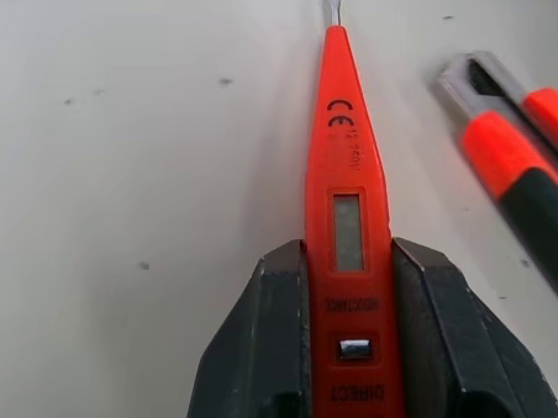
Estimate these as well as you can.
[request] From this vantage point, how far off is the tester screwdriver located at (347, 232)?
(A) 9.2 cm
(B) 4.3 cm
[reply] (A)
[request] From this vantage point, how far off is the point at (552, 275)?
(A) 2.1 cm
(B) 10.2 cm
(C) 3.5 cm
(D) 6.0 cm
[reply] (B)
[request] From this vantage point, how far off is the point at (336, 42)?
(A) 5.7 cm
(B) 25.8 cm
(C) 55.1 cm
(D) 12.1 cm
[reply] (D)
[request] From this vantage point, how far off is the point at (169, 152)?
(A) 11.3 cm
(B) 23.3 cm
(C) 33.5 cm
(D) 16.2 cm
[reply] (A)
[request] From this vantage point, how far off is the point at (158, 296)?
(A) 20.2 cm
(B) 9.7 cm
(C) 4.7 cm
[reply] (B)
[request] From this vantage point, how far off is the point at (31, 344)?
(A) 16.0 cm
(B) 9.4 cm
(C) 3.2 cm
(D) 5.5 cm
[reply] (B)
